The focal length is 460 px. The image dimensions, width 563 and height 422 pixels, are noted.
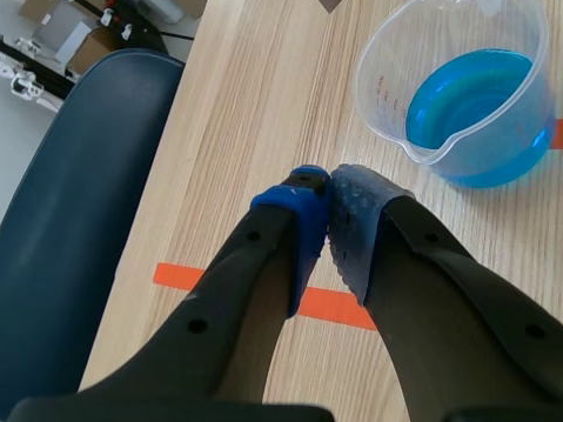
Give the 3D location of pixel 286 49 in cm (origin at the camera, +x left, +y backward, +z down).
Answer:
(-0.4, -43.0, -15.2)

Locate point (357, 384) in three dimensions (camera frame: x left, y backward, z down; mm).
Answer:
(-45, -276, 103)

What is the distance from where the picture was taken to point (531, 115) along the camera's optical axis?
0.669ft

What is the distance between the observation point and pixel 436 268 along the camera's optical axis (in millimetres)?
81

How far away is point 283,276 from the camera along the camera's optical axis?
0.320 ft

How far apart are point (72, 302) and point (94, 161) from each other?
162 mm

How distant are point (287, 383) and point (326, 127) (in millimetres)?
191

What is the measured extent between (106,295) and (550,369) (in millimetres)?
543

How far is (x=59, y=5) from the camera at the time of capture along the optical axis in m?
2.193

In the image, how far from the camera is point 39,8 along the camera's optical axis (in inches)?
89.71

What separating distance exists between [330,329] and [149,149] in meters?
0.351

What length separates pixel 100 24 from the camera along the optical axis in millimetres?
2067

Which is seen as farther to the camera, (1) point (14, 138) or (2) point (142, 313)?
(1) point (14, 138)

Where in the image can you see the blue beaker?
(480, 95)

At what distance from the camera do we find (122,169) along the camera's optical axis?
0.548m

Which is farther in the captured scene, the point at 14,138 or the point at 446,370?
the point at 14,138

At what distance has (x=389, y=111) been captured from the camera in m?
0.262
